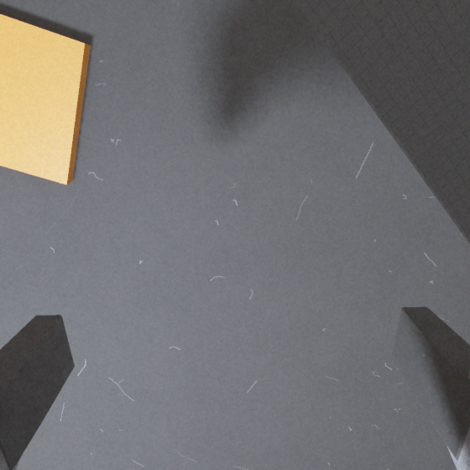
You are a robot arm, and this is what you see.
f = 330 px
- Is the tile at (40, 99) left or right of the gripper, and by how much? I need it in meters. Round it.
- left: 0.11 meters
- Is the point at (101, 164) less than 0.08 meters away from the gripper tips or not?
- no
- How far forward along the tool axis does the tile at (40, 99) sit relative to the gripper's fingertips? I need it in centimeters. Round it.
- 11 centimeters
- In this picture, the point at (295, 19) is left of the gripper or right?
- right
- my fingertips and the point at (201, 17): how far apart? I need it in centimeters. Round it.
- 17 centimeters
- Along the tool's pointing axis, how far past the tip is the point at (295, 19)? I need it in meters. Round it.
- 0.12 meters
